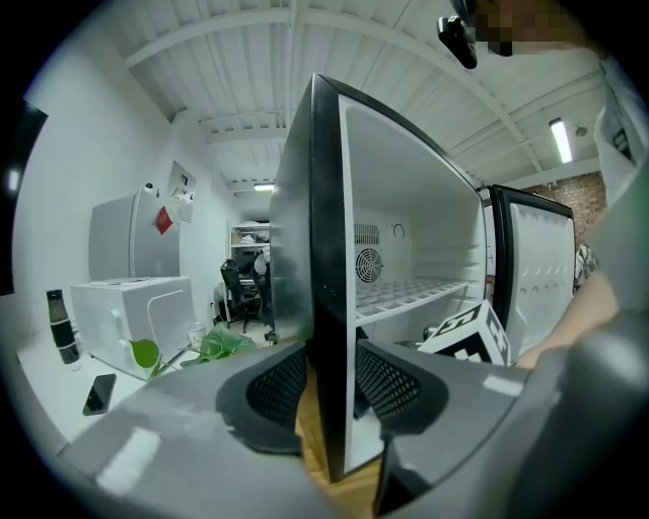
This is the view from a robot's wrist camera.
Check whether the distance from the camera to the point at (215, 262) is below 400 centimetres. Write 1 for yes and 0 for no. 1
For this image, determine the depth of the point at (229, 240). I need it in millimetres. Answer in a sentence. Along the camera's viewing axis, the point at (229, 240) is 2945 millimetres out.
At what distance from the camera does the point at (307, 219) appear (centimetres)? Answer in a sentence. Looking through the camera, the point at (307, 219) is about 9.8 centimetres away.
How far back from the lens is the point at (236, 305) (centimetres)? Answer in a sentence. The point at (236, 305) sits 231.4 centimetres from the camera.
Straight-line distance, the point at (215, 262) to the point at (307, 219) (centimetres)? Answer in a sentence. Going straight from the point at (215, 262) to the point at (307, 219) covers 309.8 centimetres.
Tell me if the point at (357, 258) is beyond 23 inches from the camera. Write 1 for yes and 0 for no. 0
